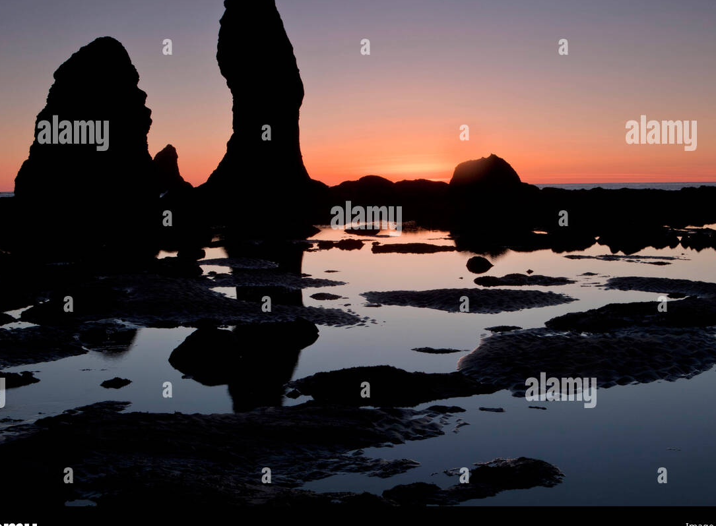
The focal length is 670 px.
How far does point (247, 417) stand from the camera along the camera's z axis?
14.2 metres

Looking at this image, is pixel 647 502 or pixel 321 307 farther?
pixel 321 307

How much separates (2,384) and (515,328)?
53.8ft

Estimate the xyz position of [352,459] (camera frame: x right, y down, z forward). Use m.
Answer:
(-0.11, 3.59, 12.28)

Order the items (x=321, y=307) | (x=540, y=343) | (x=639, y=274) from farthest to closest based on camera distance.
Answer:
1. (x=639, y=274)
2. (x=321, y=307)
3. (x=540, y=343)

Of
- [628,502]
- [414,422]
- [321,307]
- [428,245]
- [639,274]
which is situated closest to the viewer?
[628,502]

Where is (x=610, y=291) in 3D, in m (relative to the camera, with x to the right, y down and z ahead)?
(12.58, 1.43, 33.16)

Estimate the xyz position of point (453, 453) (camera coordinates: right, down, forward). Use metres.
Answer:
(1.76, 3.54, 12.43)

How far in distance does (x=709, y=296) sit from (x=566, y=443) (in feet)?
69.0

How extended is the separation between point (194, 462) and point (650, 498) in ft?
24.9

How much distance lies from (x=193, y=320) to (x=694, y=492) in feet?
65.7

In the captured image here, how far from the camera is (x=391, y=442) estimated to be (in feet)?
43.1

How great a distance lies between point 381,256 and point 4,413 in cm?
3828

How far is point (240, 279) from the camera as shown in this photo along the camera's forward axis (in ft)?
123

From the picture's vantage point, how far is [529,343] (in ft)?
66.6

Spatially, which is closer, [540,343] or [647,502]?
[647,502]

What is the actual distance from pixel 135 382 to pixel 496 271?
2755 cm

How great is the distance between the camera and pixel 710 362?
756 inches

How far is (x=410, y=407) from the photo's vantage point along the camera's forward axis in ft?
51.0

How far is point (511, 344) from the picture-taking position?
20356 mm

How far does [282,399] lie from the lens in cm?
1615

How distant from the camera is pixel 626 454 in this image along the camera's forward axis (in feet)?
40.6
